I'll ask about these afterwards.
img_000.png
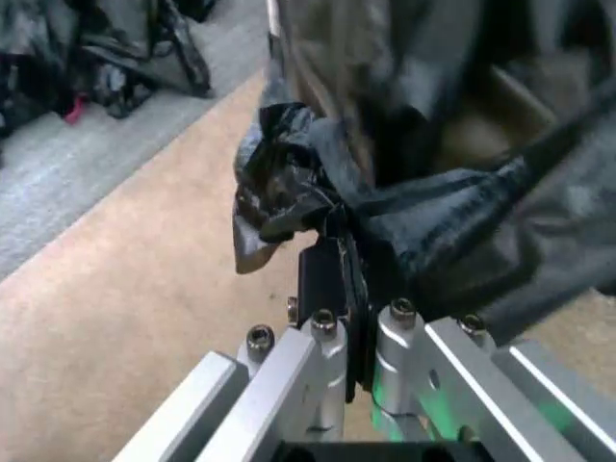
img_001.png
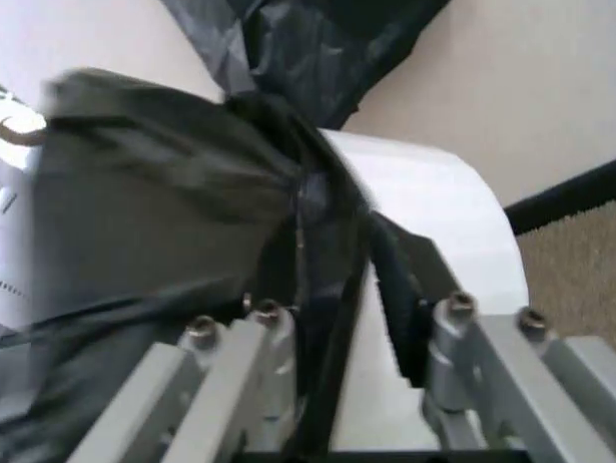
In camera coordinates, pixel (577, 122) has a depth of 431 millimetres.
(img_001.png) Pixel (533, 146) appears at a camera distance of 467 millimetres.
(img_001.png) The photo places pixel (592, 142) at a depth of 443 millimetres.
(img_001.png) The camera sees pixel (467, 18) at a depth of 387 millimetres.
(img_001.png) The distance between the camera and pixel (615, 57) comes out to 377 millimetres.
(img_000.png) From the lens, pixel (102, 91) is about 750 millimetres away.
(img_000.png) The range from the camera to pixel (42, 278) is 587 millimetres.
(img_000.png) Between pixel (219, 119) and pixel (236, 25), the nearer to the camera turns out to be pixel (219, 119).
